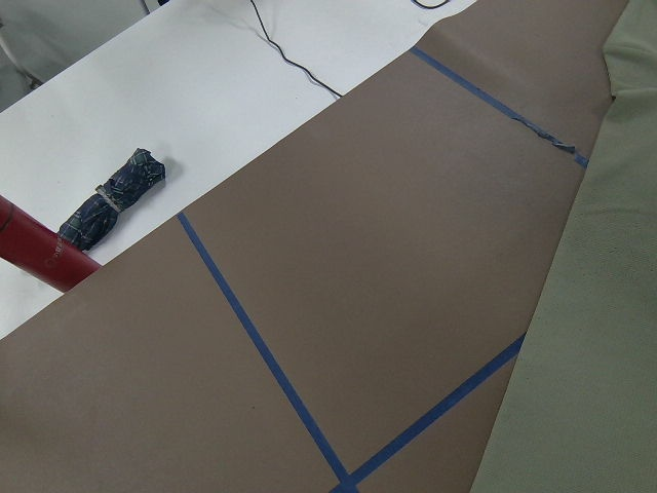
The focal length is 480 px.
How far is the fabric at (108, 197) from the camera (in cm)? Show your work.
True span ≈ 5.3 cm
Endpoints: (98, 187), (122, 211)
Span in the image = √((122 − 98)² + (211 − 187)²) = 34 px
Distance from the camera = focal length × true span / span in the image = 480 × 5.3 / 34 = 74.8 cm
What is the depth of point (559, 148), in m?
0.537
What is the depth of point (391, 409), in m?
0.448
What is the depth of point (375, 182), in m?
0.580
